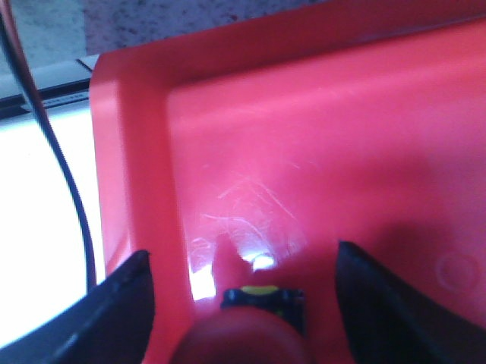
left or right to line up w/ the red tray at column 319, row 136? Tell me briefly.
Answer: Right, I think.
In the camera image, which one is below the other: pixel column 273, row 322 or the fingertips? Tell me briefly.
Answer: Pixel column 273, row 322 appears below the fingertips in the camera image.
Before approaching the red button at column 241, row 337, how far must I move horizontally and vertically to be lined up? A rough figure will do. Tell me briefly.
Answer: Move the gripper 0 cm to the left and 3 cm down.
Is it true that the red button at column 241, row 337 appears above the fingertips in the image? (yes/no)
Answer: No.
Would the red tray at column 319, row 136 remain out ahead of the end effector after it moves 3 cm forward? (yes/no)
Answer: yes
